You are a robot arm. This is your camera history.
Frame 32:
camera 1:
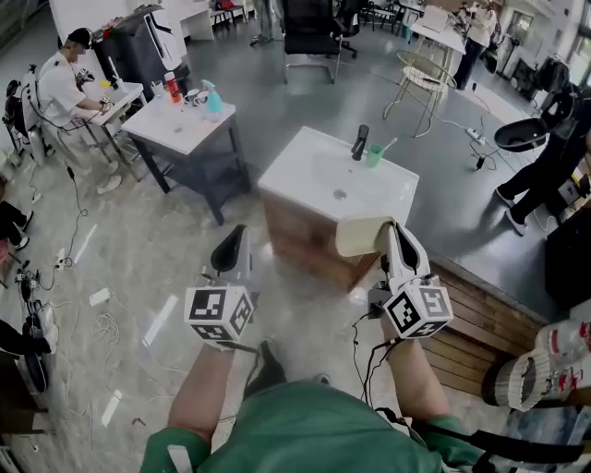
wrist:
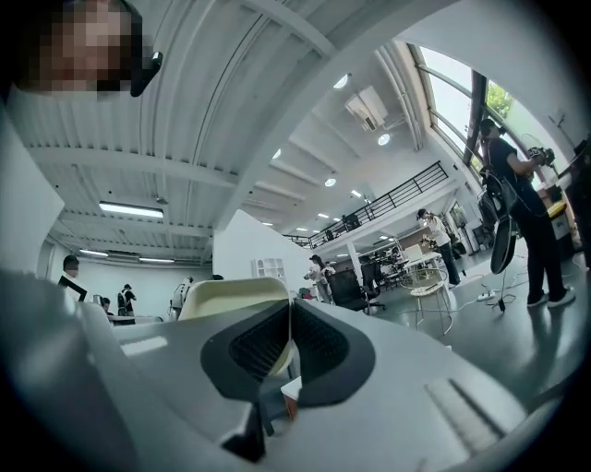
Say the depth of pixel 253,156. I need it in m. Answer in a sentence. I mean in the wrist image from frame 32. Looking through the camera, pixel 253,156 is about 1.47 m away.
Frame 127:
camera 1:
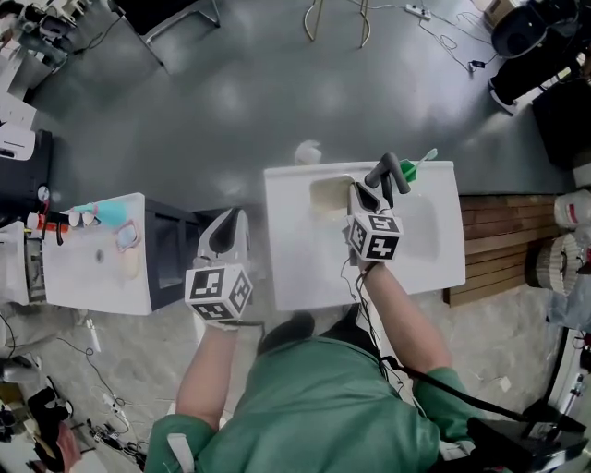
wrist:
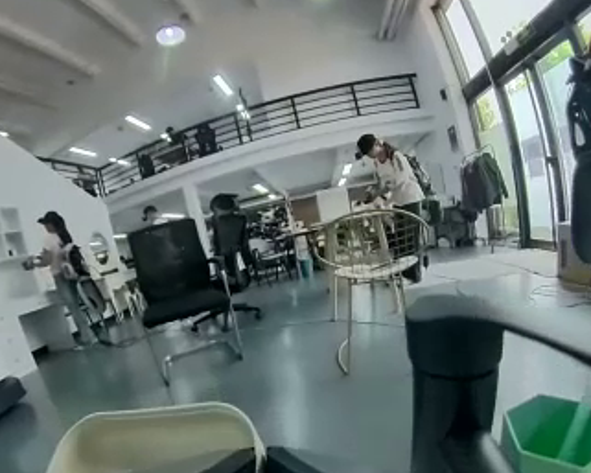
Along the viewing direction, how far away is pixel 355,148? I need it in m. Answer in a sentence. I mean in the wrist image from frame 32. The camera sees pixel 355,148 at a depth of 5.34 m.
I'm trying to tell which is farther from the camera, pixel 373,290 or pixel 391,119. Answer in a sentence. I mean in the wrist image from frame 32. When pixel 373,290 and pixel 391,119 are compared by camera distance, the farther is pixel 391,119.
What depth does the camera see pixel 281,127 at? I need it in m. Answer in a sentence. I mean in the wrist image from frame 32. Pixel 281,127 sits 1.18 m from the camera.
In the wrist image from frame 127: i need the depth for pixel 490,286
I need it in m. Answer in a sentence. In camera coordinates, pixel 490,286 has a depth of 2.13 m.
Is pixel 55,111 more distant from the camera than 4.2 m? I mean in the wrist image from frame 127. Yes
